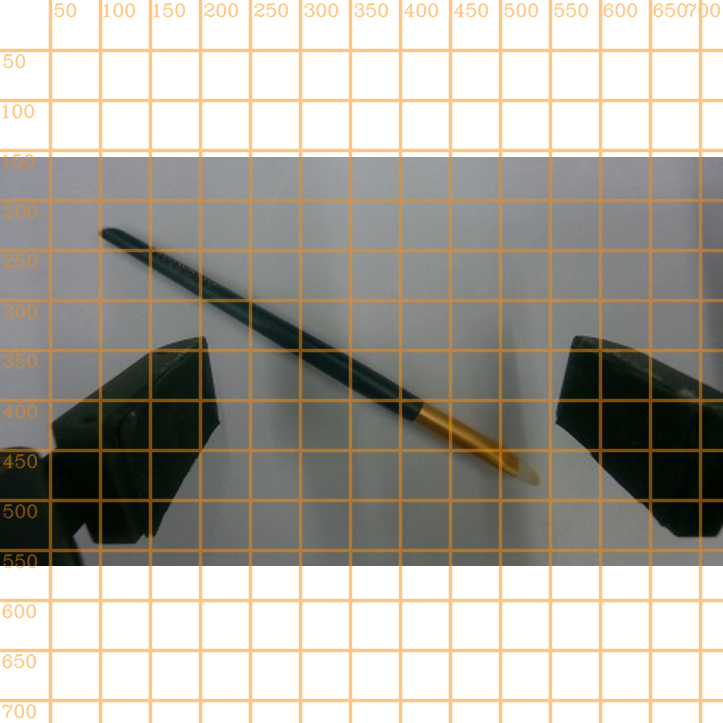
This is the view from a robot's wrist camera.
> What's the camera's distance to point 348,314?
119 mm
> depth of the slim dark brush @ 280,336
117 mm
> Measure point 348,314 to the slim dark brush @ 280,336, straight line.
23 mm
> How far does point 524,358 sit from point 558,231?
43 mm
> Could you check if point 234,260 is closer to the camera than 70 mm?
no
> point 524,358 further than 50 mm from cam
yes
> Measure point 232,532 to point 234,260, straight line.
87 mm
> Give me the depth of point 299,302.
118 mm
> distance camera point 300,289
118 mm
